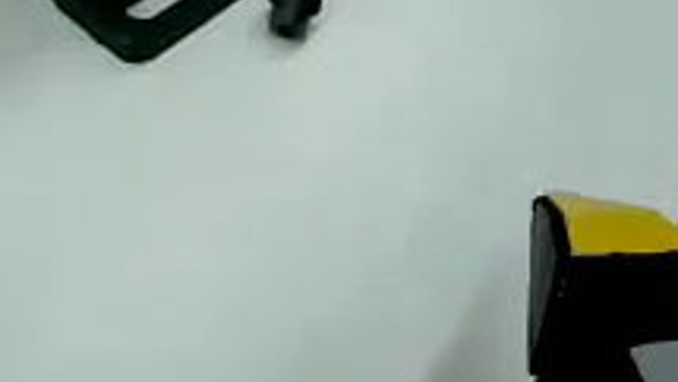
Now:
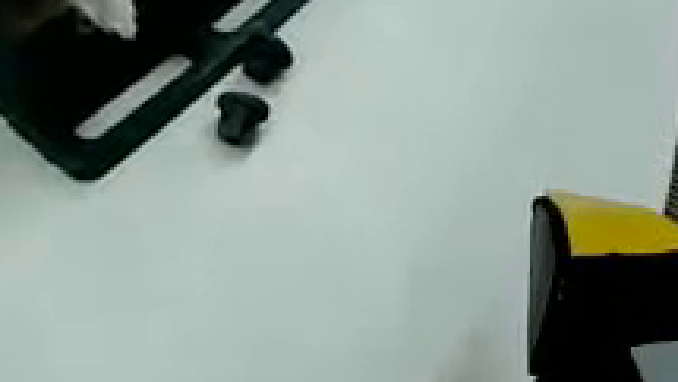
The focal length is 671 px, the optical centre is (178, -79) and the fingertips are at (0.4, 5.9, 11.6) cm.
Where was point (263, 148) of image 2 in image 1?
[312, 44]
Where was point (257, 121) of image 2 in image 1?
[309, 14]
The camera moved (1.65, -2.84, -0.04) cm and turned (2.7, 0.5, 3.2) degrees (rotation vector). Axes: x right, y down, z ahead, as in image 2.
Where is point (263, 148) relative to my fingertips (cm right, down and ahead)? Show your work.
Match in image 1: (312, 44)
Lens distortion: too large to triangulate
Depth by eye: about 21.9 cm
Right of the camera: about 2.9 cm
Down from the camera: about 7.8 cm
From the fingertips = (right, down, depth) - fingertips = (2.9, 7.8, 21.9) - (0.4, 5.9, 11.6) = (2.5, 1.9, 10.3) cm
Between the fingers? no
